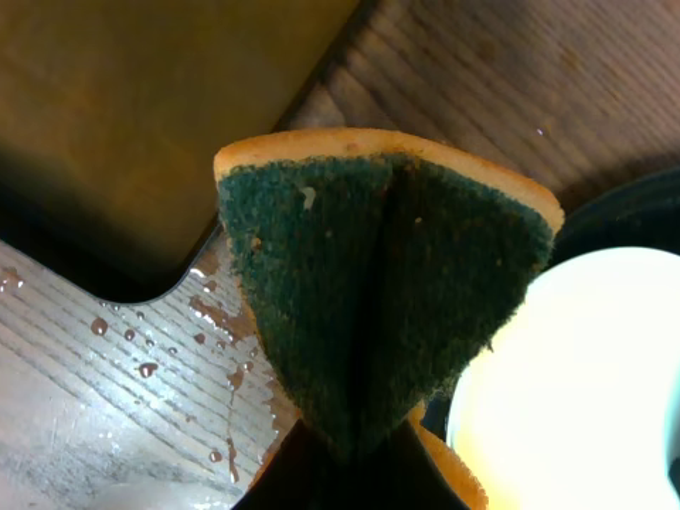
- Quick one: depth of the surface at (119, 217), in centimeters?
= 21.4
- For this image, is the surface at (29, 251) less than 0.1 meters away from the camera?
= no
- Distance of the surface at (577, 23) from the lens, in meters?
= 0.241
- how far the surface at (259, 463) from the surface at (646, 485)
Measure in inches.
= 8.7
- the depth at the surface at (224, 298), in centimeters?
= 22.5
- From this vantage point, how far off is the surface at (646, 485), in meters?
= 0.260
